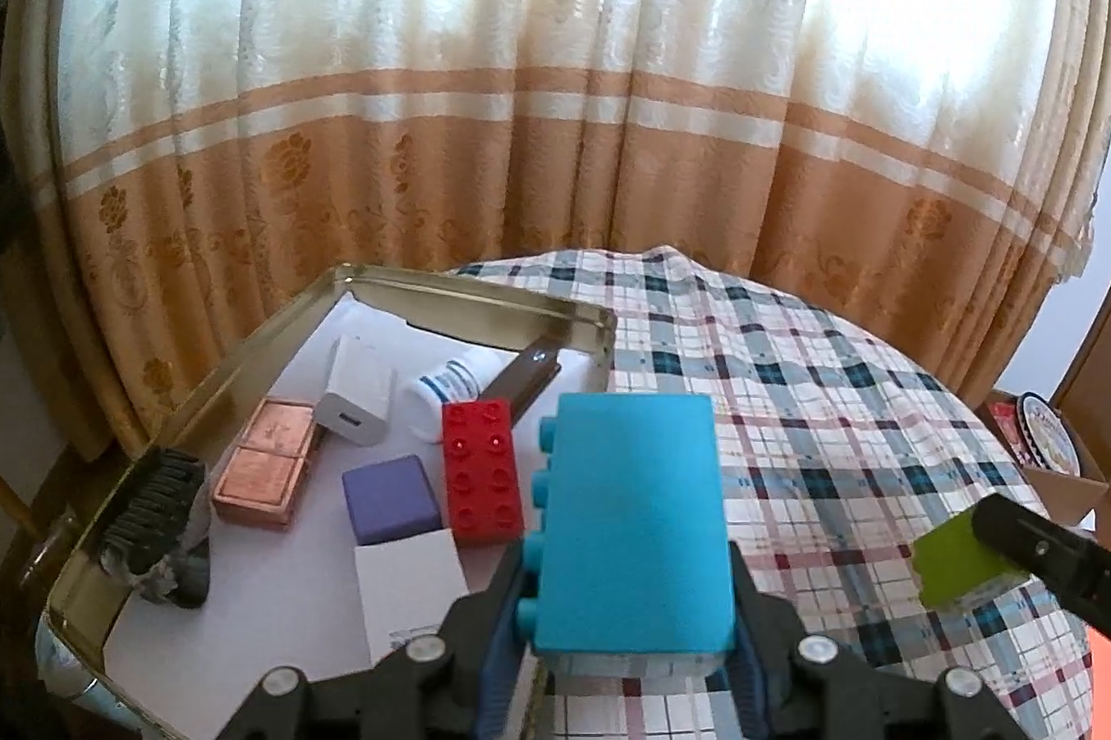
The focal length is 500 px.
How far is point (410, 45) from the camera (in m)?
0.424
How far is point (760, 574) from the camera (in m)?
0.233
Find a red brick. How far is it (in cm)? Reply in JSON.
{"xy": [480, 471], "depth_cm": 20.6}
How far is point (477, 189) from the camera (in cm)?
55.6
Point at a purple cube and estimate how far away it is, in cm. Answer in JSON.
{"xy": [390, 500], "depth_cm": 19.5}
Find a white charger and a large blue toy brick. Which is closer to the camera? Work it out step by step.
White charger: at (357, 405), depth ≈ 22.0 cm
Large blue toy brick: at (632, 524), depth ≈ 10.1 cm
Comparison: 10.1 < 22.0
Closer: large blue toy brick
